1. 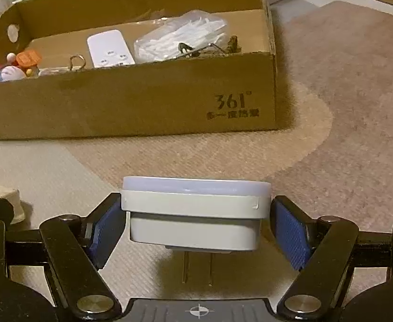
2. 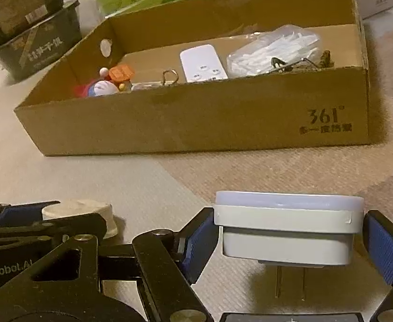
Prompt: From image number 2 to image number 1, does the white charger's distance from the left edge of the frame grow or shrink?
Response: shrink

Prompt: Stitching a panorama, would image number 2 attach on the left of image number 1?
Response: yes

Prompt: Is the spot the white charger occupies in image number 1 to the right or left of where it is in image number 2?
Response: left

